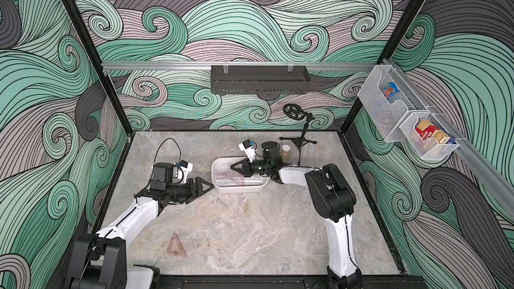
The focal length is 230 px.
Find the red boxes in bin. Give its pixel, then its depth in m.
(425, 129), 0.677 m
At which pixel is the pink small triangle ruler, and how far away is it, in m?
(175, 246), 0.846 m
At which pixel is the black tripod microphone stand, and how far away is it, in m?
(296, 112), 0.980 m
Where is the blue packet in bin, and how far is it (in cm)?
(389, 93), 85.7 cm
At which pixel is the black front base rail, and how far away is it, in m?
(387, 286), 0.766 m
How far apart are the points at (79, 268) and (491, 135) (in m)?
1.004
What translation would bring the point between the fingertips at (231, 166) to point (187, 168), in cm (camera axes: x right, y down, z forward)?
-16.4, -0.8, -17.1
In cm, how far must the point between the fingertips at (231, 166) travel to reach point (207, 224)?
25.8
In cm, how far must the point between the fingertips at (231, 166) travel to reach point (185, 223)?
30.1
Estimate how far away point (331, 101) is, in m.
1.144
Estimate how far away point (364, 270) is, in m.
0.793
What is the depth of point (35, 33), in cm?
66.6
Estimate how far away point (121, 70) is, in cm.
100.6
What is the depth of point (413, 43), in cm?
81.3
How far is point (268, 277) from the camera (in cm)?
77.8
